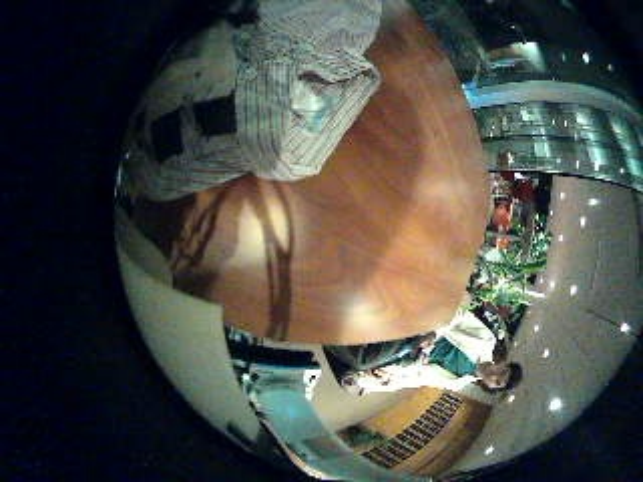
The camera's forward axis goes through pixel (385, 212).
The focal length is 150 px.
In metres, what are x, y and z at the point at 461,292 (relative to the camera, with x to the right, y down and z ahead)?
(0.270, 0.286, 0.465)

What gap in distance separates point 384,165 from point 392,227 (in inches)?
2.89

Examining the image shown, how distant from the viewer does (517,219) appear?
3233mm

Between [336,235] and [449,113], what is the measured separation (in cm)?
31.2

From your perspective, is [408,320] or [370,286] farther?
[408,320]

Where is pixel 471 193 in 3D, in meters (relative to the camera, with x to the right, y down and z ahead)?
(0.240, -0.052, 0.387)

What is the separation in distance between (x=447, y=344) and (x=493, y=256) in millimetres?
3922

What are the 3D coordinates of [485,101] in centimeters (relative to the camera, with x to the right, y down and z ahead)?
(51.2, -56.9, 56.7)

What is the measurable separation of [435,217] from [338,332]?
21.9 cm

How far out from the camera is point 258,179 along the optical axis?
0.084 m

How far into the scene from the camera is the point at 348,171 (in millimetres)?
133

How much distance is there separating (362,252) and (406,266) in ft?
0.286

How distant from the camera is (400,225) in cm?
19.1

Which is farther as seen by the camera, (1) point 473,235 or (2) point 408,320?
(1) point 473,235

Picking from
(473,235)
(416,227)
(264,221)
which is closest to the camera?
(264,221)

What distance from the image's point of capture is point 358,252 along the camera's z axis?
151mm

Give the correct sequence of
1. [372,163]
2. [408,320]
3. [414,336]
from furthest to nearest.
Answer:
[414,336]
[408,320]
[372,163]

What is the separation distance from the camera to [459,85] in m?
0.301

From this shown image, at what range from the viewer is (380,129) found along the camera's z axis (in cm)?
15.1

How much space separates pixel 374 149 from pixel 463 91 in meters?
0.399

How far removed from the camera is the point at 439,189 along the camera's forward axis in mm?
250

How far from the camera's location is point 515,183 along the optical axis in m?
2.172

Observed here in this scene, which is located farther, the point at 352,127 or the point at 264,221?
the point at 352,127
